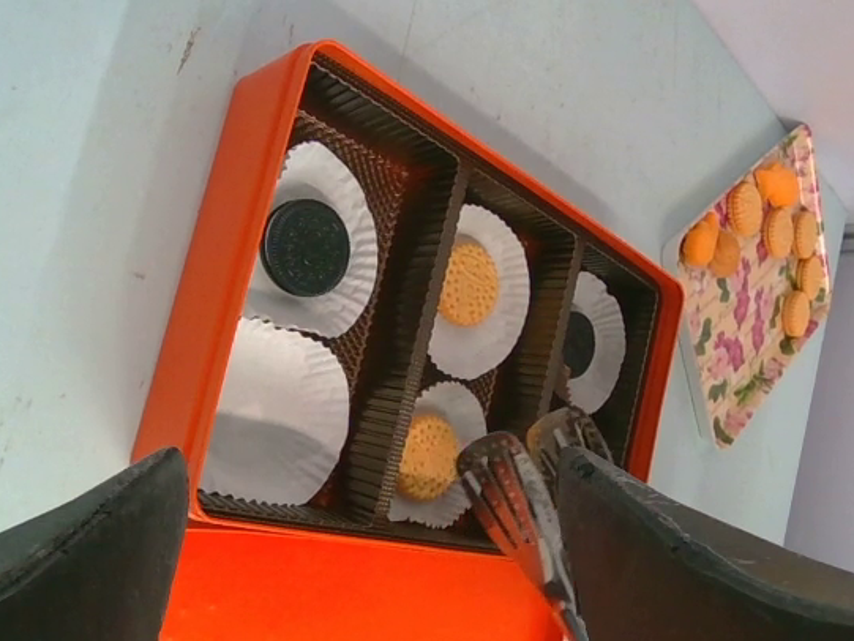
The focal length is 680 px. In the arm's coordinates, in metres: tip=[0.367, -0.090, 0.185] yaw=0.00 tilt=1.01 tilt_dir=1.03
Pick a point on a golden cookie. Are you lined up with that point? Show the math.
Golden cookie: at (469, 296)
Spot straight below the gripper: (112, 401)
Error right in the picture ≈ 0.197 m
Error up in the picture ≈ 0.049 m
Picture right, in the arm's axes = (cos(yaw), sin(yaw)) = (cos(0.00), sin(0.00)) = (1.000, 0.000)
Picture up, in the arm's axes = (-sin(yaw), cos(yaw)) = (0.000, 1.000)
Move = error right * picture right + error up * picture up = 0.197 * (1.000, 0.000) + 0.049 * (0.000, 1.000) = (0.197, 0.049) m
New position = tip + move = (0.367, -0.090) + (0.197, 0.049) = (0.564, -0.041) m
Length of the move = sqrt(0.197^2 + 0.049^2) = 0.203 m
Lined up (within 0.02 m)? 0.203 >= 0.02, so no
